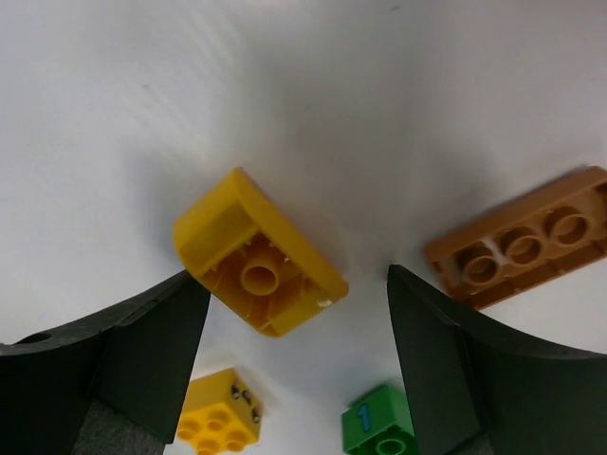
How far is the brown brick from my fingertips, in millimetres? Roughly is fine. 82 mm
At which pixel can you see a small yellow brick, and how far away, in millimetres? column 219, row 412, 162 mm
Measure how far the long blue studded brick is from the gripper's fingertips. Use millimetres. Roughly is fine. no long blue studded brick in view
